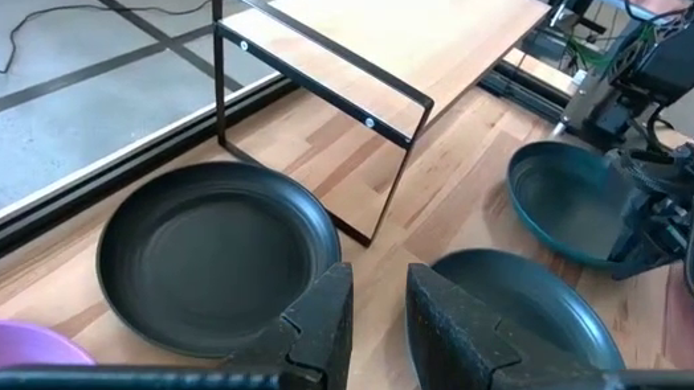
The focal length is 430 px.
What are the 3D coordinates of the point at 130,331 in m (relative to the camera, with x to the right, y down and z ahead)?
(-0.165, 0.104, 0.321)

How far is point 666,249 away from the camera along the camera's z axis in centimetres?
38.1

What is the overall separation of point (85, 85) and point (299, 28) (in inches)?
70.77

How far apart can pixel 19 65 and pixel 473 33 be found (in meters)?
1.992

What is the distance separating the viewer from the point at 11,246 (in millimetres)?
342

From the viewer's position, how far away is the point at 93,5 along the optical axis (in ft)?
7.103

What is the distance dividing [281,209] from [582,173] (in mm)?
413

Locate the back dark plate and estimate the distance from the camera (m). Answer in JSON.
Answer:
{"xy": [217, 250], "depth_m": 0.380}

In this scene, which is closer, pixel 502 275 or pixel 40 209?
pixel 40 209

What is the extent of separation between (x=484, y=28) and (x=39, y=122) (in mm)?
1682

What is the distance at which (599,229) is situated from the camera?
51.7cm

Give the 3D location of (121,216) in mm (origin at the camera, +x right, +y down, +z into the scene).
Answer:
(-190, 18, 358)

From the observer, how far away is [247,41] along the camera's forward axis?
356mm

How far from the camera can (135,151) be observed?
42.1 centimetres

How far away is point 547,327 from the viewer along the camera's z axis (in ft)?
1.309

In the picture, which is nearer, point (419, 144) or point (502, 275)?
point (502, 275)

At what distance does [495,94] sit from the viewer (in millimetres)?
690
